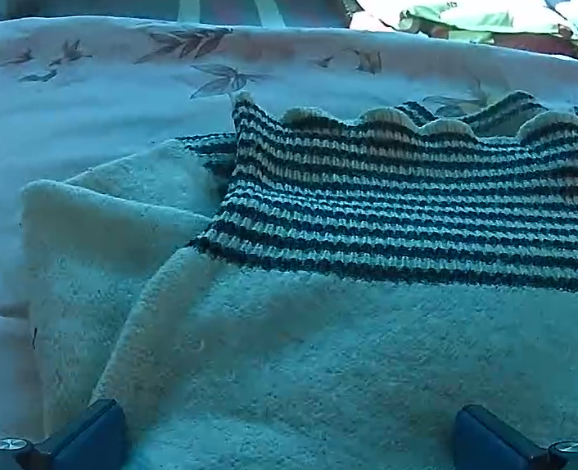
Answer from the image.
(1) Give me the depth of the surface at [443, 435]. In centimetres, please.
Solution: Estimated at 15.0 centimetres.
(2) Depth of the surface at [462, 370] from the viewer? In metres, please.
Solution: I'd estimate 0.165 metres.
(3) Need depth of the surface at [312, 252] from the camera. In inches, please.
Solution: It's roughly 8.0 inches from the lens.
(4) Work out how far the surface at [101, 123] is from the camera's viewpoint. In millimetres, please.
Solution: Roughly 314 millimetres.
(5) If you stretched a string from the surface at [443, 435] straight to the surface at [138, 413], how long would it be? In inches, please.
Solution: ~3.1 inches
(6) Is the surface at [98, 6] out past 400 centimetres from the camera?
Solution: no
